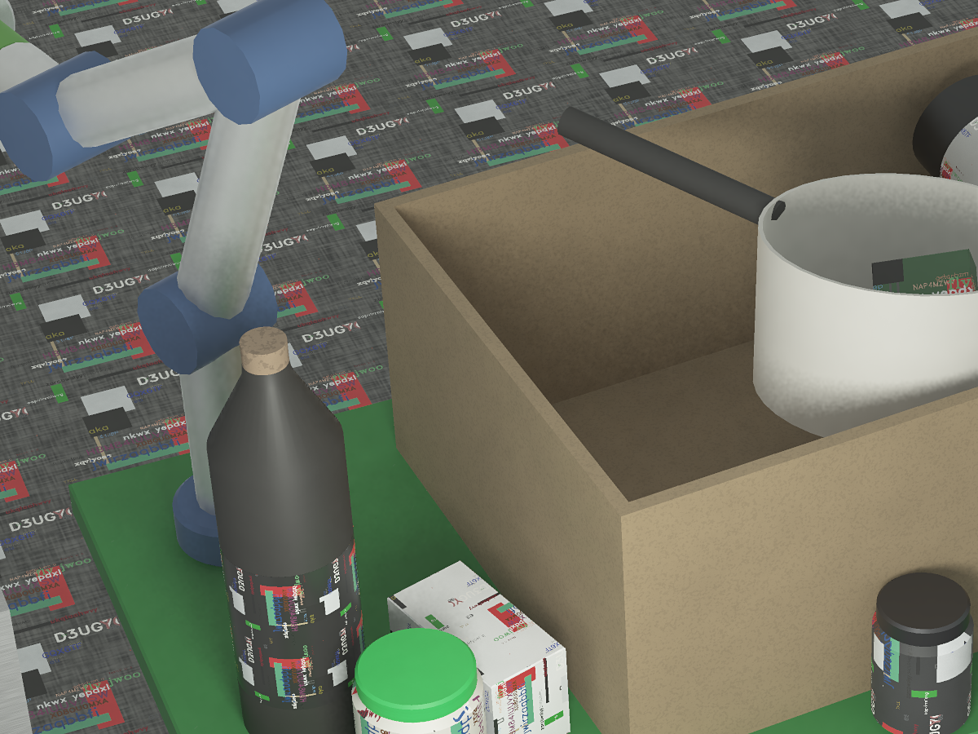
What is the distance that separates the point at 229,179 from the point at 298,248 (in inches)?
87.66

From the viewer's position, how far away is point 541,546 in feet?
7.33

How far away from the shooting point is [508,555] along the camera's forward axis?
231.0 centimetres

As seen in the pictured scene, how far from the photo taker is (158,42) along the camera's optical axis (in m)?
4.83

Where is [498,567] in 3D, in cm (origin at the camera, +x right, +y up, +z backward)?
(0.7, -14.1, -234.1)

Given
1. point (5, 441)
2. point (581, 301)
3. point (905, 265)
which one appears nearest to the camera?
point (905, 265)

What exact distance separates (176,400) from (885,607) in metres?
2.06

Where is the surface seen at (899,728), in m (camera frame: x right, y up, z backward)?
(0.272, -0.239, -2.201)

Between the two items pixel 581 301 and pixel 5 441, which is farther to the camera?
pixel 5 441

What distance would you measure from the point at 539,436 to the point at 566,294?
317 mm

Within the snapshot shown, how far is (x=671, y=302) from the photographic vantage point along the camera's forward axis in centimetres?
252.0

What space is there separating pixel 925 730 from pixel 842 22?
2.69 meters

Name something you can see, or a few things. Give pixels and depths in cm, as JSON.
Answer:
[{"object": "box", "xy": [497, 647], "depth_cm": 219.3}, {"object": "bottle", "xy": [286, 546], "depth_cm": 212.5}]

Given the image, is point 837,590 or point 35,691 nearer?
point 837,590

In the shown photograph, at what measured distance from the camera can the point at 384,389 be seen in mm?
4122

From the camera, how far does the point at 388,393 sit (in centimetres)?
411.5

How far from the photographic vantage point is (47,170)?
223.5 cm

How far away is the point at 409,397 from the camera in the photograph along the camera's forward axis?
2425 mm
